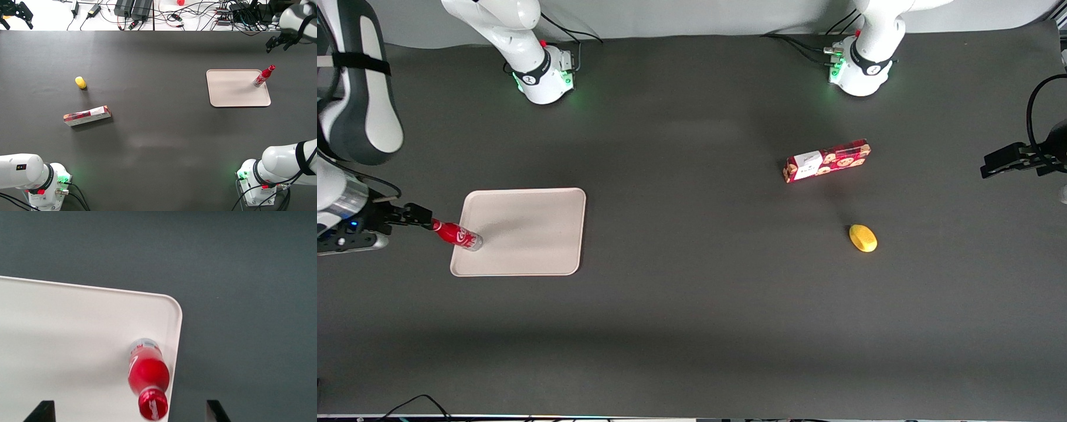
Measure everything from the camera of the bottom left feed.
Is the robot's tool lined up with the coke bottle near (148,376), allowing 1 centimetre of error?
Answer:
no
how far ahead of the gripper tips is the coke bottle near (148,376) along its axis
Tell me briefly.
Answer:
Close to 12.3 centimetres.
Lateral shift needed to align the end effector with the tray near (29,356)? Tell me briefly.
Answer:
Something like 17.7 centimetres left.
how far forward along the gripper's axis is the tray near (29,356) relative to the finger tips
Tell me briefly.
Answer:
About 25.2 centimetres.
